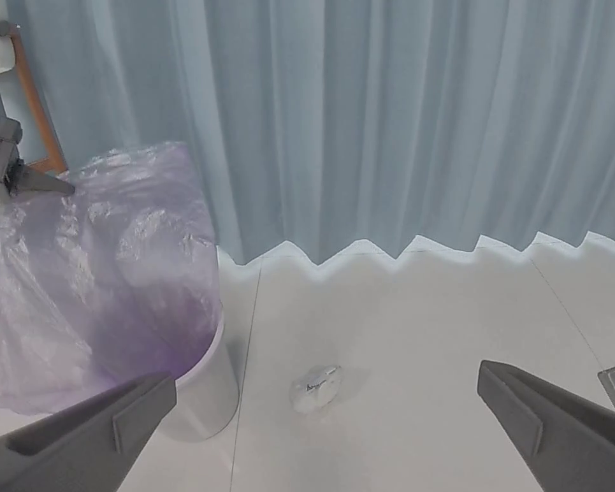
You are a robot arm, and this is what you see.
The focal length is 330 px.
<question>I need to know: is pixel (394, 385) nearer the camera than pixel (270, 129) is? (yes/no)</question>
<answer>Yes</answer>
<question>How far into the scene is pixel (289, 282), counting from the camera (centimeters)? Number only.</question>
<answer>85.2</answer>
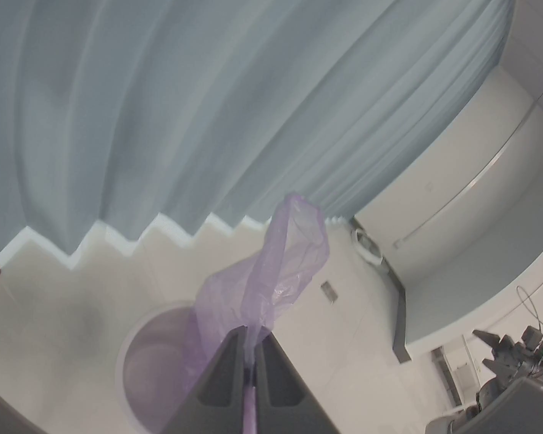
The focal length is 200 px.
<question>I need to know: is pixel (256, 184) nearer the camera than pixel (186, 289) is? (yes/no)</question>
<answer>No</answer>
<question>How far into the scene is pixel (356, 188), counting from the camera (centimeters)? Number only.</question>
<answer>134.7</answer>
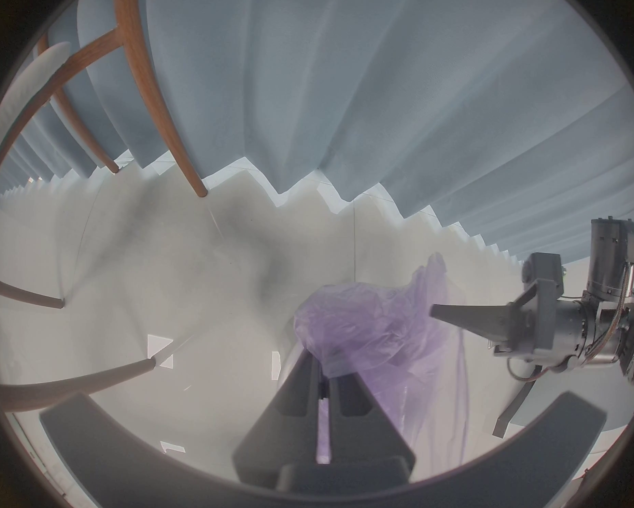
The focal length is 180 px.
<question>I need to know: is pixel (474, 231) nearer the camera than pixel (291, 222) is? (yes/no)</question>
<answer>No</answer>
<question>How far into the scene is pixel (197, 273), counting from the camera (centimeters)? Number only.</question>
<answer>34.9</answer>
